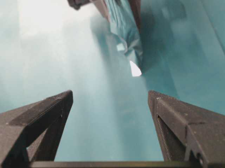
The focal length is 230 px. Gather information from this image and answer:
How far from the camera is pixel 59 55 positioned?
413 mm

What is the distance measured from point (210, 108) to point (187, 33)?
0.128m

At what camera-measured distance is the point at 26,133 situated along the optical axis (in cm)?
9.2

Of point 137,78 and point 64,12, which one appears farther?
point 64,12

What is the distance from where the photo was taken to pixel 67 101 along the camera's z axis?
144mm

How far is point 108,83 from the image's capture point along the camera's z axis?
0.377 m

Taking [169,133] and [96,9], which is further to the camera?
[96,9]

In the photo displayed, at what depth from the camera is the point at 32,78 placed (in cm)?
41.0

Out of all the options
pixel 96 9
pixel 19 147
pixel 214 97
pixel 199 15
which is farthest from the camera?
pixel 96 9

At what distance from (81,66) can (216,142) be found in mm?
336

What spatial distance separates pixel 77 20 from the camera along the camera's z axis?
42.7 centimetres

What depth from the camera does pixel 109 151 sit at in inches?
13.54

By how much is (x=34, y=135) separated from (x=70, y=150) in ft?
0.890

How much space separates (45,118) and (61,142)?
269 mm

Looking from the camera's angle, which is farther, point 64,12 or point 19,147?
point 64,12

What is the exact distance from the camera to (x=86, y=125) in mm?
363

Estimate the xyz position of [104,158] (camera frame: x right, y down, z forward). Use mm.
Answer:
(-10, 107, 342)

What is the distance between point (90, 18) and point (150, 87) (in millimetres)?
175

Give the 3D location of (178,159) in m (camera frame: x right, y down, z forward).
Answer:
(0.033, 0.036, 0.113)

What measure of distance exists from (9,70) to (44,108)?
13.85 inches

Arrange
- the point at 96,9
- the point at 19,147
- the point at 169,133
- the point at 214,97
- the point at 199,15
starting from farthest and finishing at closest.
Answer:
the point at 96,9 → the point at 199,15 → the point at 214,97 → the point at 169,133 → the point at 19,147

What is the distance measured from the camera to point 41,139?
12.4cm

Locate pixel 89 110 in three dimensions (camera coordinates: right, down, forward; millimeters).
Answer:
(-35, 38, 370)
